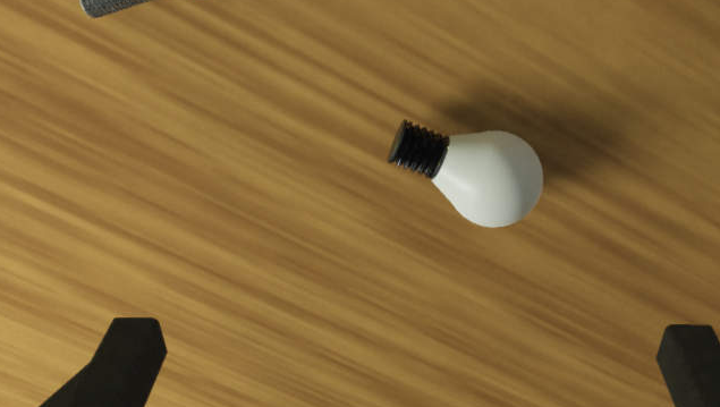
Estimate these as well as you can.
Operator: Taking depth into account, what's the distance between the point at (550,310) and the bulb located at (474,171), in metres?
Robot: 0.076 metres.
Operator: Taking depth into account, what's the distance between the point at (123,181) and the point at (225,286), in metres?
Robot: 0.050 metres.
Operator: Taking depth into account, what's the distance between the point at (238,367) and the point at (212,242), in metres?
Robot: 0.056 metres.
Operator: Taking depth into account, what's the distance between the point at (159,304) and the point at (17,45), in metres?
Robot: 0.098 metres.
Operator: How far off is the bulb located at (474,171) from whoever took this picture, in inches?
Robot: 6.9 inches.
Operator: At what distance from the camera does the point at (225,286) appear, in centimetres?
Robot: 23.3 centimetres.
